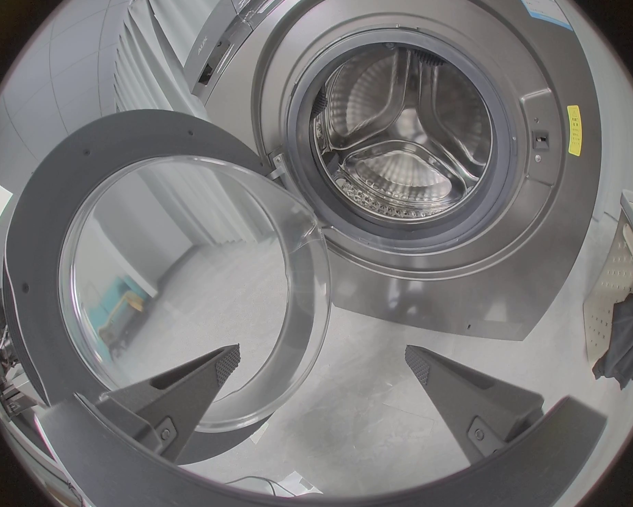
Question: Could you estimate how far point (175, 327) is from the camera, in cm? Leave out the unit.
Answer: 113.7

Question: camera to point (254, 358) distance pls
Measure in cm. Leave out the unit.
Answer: 63.3

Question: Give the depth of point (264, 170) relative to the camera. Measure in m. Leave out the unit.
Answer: 0.299

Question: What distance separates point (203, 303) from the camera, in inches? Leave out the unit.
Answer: 47.4

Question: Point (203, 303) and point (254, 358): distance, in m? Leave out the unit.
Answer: 0.840

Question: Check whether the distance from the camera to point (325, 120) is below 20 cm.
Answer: No.

